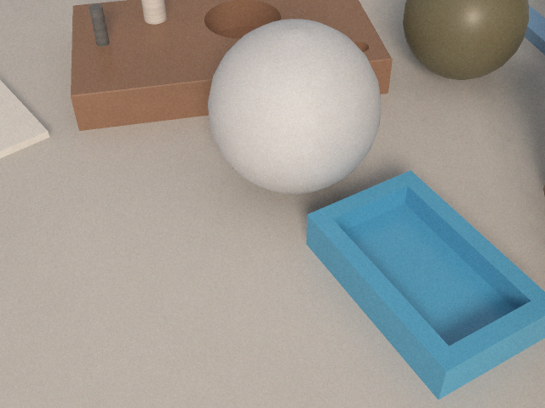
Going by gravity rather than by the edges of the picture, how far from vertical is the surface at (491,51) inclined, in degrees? 0 deg
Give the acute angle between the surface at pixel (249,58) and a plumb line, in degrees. 54 deg
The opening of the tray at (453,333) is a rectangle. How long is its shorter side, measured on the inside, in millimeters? 34 mm
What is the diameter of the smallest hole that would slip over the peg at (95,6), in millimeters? 6 mm
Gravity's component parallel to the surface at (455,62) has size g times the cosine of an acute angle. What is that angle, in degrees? 14 deg
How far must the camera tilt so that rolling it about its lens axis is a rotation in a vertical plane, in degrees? 44 deg
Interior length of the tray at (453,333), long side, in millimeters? 64 mm
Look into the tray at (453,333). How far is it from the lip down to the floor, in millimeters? 9 mm
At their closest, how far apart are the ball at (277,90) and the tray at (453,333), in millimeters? 8 mm
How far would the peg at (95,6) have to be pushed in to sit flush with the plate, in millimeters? 19 mm
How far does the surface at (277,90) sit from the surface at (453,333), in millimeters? 100 mm
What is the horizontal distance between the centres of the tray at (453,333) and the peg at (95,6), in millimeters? 189 mm
